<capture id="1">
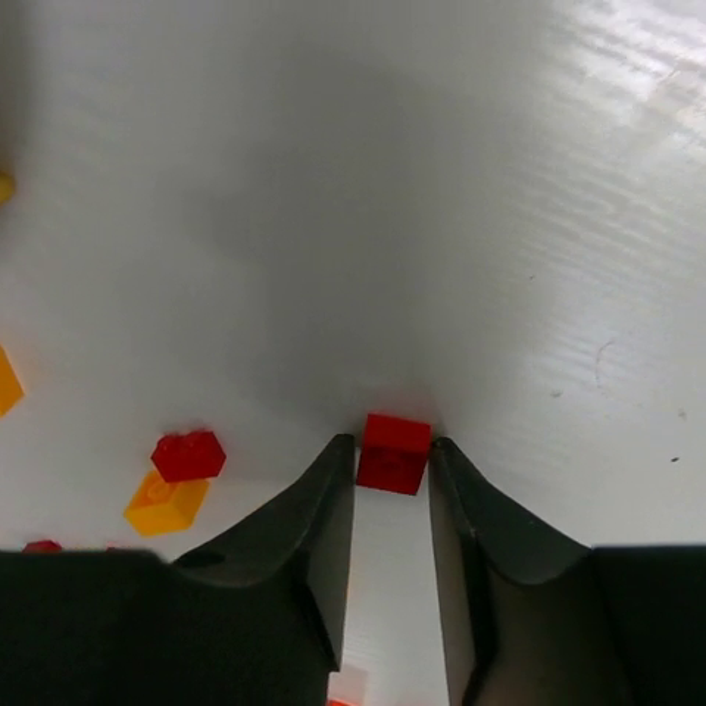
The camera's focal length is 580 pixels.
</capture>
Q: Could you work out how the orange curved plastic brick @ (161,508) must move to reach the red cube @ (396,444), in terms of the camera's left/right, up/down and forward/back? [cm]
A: right: 6.2; up: 1.8; back: 1.1
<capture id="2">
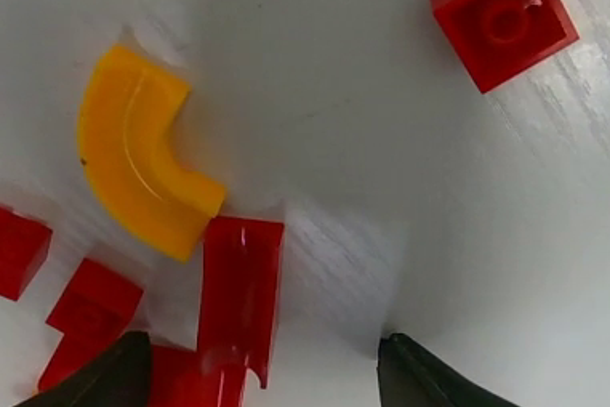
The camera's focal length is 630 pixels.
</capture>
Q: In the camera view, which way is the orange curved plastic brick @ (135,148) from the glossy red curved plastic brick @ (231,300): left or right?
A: left
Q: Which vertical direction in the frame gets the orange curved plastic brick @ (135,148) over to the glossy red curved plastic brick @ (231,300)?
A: down
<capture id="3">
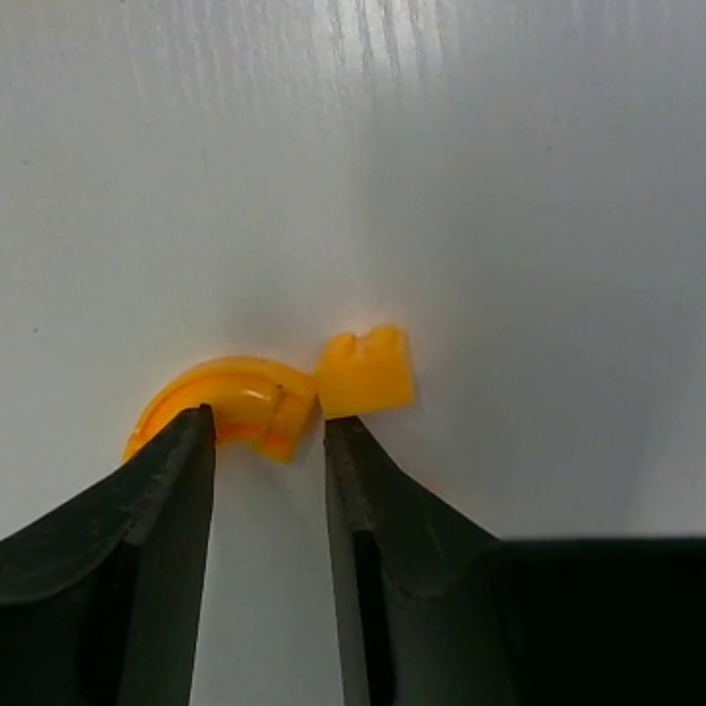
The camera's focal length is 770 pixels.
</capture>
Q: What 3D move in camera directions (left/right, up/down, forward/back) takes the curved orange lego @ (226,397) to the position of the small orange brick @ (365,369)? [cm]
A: right: 2.6; up: 0.6; back: 1.1
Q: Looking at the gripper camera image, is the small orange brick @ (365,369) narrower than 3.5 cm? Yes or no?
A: yes
